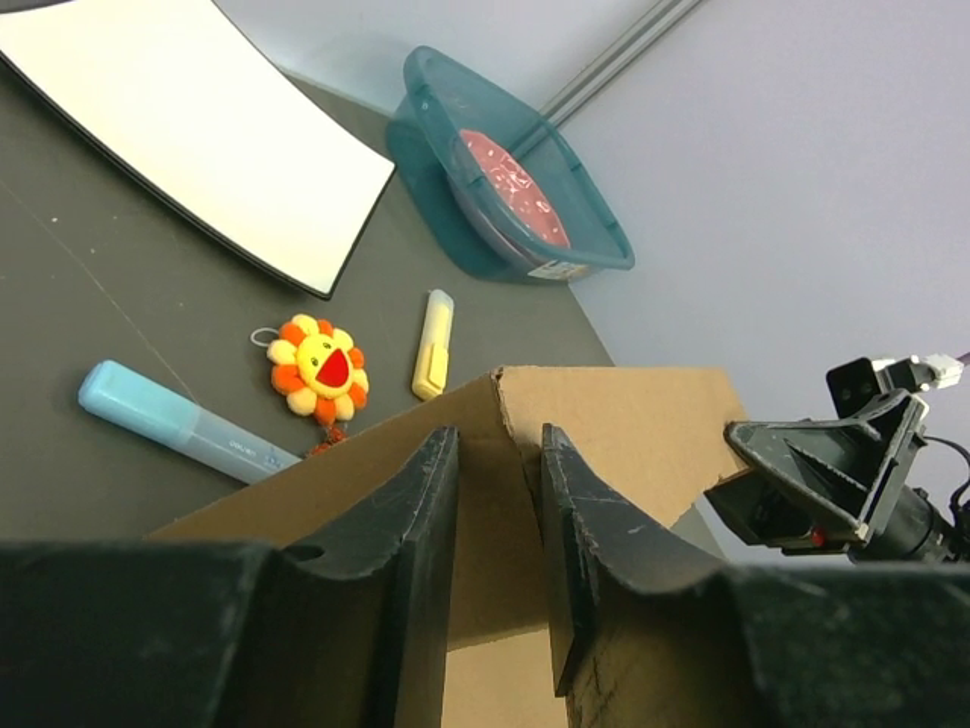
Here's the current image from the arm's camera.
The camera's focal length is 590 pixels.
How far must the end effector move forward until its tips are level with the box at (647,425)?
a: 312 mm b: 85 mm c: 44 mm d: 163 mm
c
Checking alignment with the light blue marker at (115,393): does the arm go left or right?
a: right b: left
b
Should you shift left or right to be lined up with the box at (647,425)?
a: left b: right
b
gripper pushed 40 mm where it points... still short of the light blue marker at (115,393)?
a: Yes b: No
a
